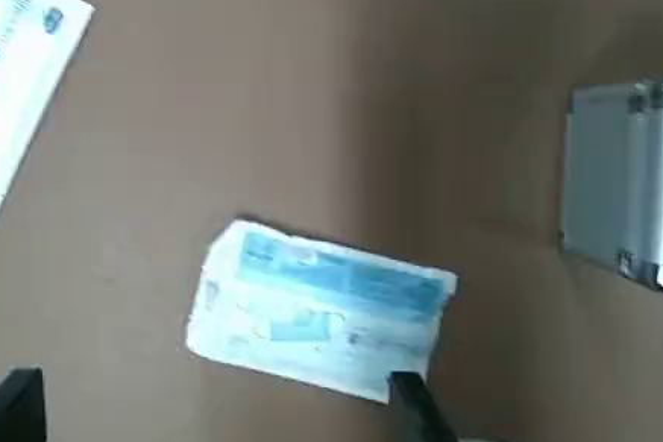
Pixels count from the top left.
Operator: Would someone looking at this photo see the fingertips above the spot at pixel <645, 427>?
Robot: Yes.
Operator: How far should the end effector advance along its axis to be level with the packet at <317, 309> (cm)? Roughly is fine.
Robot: It's 41 cm.
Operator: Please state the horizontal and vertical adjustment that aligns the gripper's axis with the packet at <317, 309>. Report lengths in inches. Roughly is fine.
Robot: To line the gripper up with the packet at <317, 309> in its own frame, it should move 3 in right and 5 in down.
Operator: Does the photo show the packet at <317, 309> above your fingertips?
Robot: Yes.
